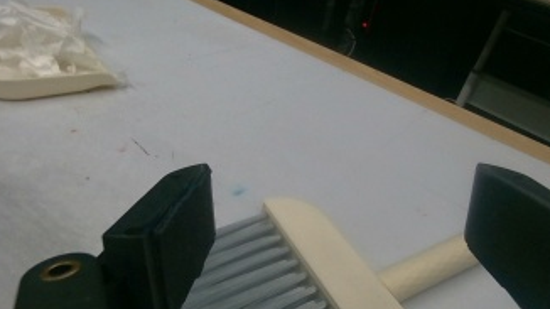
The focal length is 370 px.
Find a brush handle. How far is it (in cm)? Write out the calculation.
Location: (432, 265)
Opposite edges: (420, 253), (434, 282)
Apparent size = sqrt((434 - 420)^2 + (282 - 253)^2) = 32 px
Physical size ≈ 2.0 cm
Depth = focal length * physical size / apparent size = 370 * 2.0 / 32 = 23.1 cm
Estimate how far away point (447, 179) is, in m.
0.32
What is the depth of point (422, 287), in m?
0.22
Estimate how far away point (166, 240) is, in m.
0.07
